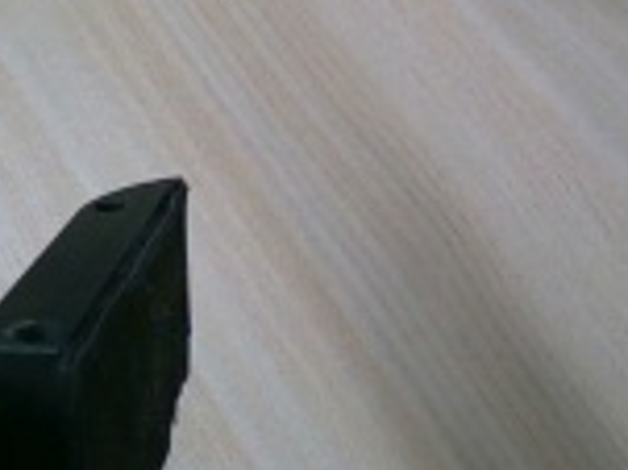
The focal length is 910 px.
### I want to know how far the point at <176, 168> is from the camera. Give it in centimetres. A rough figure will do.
It's 18 centimetres away.

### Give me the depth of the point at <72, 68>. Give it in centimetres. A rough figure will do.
It's about 19 centimetres away.

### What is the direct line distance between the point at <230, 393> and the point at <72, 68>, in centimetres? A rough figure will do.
About 7 centimetres, straight-line.

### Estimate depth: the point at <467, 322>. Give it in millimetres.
161 millimetres from the camera.

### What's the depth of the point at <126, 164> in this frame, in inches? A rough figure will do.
I'd estimate 7 inches.

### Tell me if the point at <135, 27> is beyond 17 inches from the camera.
no

